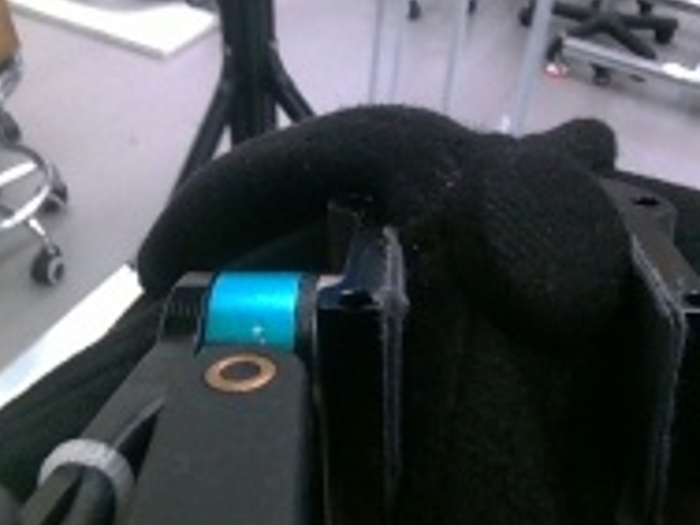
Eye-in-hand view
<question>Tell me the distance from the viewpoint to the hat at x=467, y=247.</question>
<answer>0.3 feet</answer>
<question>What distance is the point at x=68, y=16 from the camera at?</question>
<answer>7.8 feet</answer>
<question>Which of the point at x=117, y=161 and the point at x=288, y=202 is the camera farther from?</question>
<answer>The point at x=117, y=161</answer>
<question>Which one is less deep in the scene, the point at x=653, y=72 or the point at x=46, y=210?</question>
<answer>The point at x=46, y=210</answer>
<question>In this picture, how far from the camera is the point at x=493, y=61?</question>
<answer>7.7 feet</answer>
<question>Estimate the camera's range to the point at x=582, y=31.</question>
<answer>7.7 feet</answer>
